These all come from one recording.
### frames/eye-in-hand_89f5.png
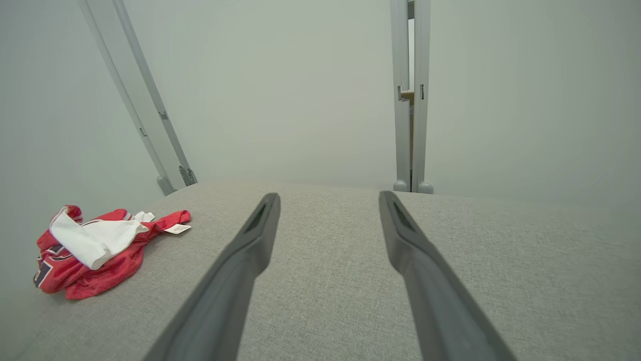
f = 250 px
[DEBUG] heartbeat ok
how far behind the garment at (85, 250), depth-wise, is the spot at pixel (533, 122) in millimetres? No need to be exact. 202
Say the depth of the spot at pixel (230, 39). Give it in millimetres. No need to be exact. 771
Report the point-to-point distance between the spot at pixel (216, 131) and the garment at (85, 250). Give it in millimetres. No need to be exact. 742
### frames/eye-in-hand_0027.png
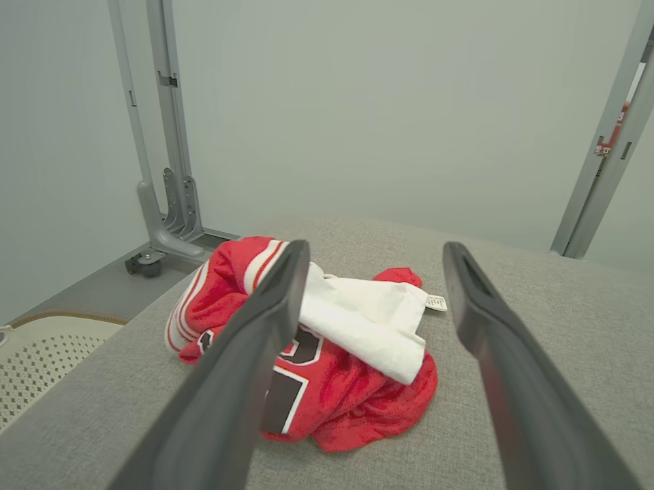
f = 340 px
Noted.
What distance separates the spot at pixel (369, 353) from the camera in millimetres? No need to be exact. 214
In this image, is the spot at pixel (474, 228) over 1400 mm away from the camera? no
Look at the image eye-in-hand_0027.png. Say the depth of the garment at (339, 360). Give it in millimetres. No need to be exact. 228
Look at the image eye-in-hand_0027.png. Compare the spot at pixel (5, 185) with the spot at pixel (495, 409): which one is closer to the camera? spot at pixel (495, 409)
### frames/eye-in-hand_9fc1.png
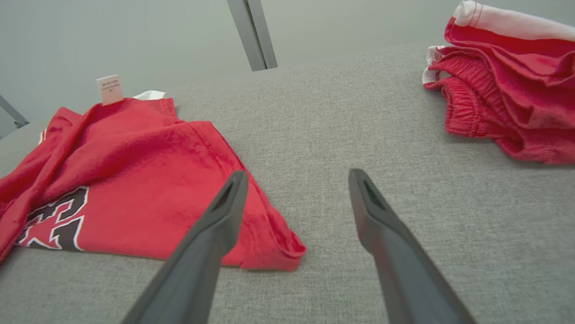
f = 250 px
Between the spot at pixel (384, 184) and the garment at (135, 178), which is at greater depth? garment at (135, 178)
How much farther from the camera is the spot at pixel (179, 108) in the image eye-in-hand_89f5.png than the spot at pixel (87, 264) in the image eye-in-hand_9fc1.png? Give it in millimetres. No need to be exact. 840
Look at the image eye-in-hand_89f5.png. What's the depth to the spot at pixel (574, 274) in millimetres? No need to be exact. 232
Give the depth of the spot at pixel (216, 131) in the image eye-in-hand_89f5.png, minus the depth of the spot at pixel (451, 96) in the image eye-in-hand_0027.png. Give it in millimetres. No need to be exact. 339
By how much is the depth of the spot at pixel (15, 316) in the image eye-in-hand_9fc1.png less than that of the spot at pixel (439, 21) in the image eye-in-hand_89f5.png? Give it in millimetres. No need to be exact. 340
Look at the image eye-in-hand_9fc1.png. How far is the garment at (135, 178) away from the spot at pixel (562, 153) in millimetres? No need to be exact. 329
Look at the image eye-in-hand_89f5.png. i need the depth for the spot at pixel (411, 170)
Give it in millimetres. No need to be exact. 717
